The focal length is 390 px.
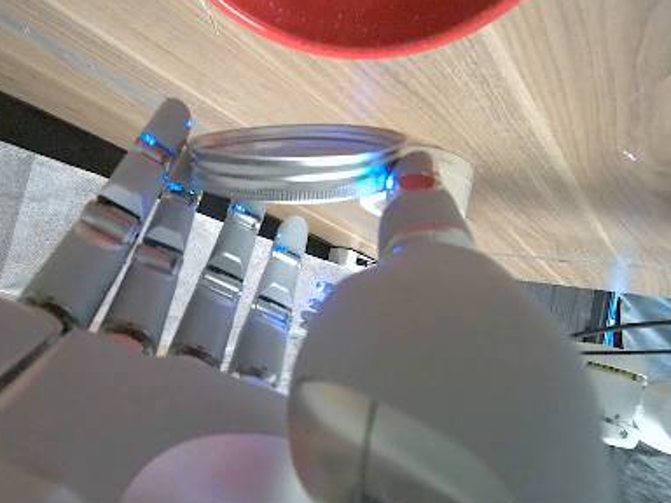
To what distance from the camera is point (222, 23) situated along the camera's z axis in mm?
293

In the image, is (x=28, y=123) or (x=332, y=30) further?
(x=28, y=123)

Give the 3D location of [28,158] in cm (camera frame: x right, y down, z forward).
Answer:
(-45.3, -13.0, 50.0)

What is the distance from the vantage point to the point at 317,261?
989 millimetres

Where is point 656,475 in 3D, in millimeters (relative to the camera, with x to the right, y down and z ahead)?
(1026, 688, 1495)

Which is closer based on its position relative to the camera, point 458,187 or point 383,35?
point 383,35

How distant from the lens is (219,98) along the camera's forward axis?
0.41 meters

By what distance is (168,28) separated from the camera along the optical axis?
12.11 inches

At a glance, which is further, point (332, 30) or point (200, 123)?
point (200, 123)

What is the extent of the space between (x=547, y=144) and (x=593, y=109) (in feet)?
0.20

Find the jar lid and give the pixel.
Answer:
(294, 161)

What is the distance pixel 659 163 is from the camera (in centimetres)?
39.1

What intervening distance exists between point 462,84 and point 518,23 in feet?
0.21

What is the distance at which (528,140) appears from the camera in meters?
0.39

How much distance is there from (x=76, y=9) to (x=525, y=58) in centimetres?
35.0

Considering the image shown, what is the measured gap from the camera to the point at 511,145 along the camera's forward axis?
1.324ft

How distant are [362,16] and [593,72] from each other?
0.17 meters

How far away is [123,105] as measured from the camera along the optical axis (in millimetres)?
466
